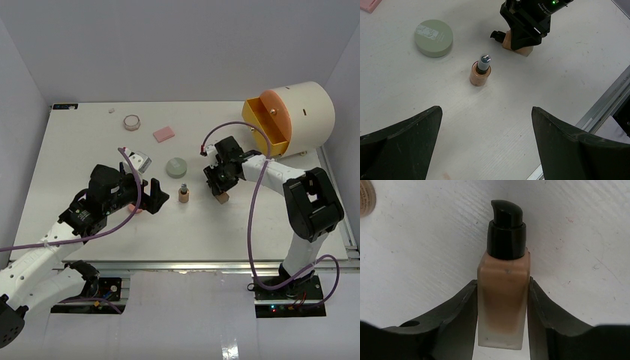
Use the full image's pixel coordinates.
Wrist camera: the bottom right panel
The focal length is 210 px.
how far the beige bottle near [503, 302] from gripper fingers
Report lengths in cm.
1.8 centimetres
